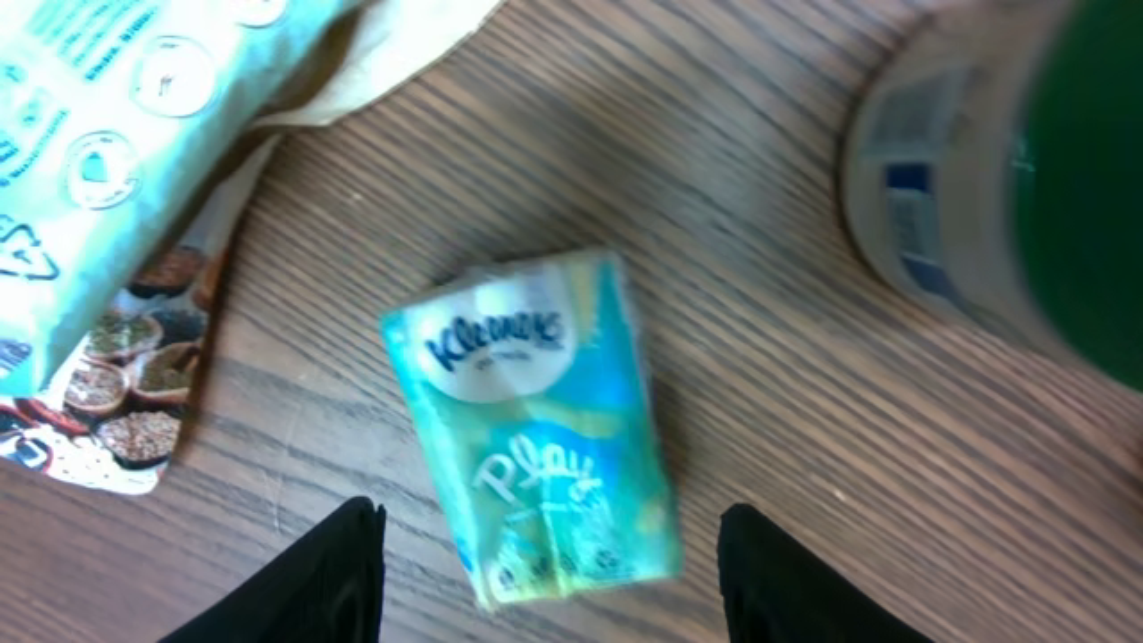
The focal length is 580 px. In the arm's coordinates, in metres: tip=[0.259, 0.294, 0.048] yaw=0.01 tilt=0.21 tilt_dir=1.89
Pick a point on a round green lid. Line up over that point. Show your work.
Round green lid: pixel (1077, 163)
Where the gripper would land: (575, 450)
Offset right in the picture ≈ 0.056 m
Offset up in the picture ≈ 0.058 m
Picture right, in the arm's axes = (cos(yaw), sin(yaw)) = (cos(0.01), sin(0.01)) = (1.000, 0.010)
Picture up, in the arm's axes = (-sin(yaw), cos(yaw)) = (-0.010, 1.000)
Move = offset right × picture right + offset up × picture up = 0.056 × (1.000, 0.010) + 0.058 × (-0.010, 1.000) = (0.055, 0.059) m
Target = tip + move = (0.259, 0.294) + (0.055, 0.059) = (0.314, 0.353) m
Distance to move = √(0.055² + 0.059²) = 0.081 m
Lined up before the move (within 0.02 m)? 0.081 ≥ 0.02, so no
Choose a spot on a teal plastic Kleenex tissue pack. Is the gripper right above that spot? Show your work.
Teal plastic Kleenex tissue pack: pixel (513, 347)
Where the gripper would land: (575, 450)
Offset right in the picture ≈ -0.014 m
Offset up in the picture ≈ 0.022 m
Picture right, in the arm's axes = (cos(yaw), sin(yaw)) = (cos(0.01), sin(0.01)) = (1.000, 0.010)
Picture up, in the arm's axes = (-sin(yaw), cos(yaw)) = (-0.010, 1.000)
Move = offset right × picture right + offset up × picture up = -0.014 × (1.000, 0.010) + 0.022 × (-0.010, 1.000) = (-0.014, 0.022) m
Target = tip + move = (0.259, 0.294) + (-0.014, 0.022) = (0.245, 0.316) m
Distance to move = √((-0.014)² + 0.022²) = 0.026 m
Lined up (within 0.02 m)? 0.026 ≥ 0.02, so no
